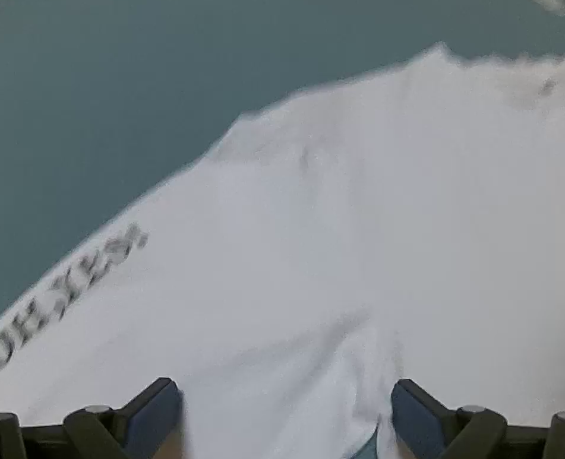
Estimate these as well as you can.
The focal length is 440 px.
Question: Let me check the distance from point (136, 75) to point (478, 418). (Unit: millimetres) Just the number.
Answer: 285

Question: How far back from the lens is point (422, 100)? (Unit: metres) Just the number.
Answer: 0.261

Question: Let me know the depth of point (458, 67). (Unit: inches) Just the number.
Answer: 11.2

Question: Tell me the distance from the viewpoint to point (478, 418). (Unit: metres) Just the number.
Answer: 0.096

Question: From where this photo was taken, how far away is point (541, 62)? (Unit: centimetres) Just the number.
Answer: 31.2

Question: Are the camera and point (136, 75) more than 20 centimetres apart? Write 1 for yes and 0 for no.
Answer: 1

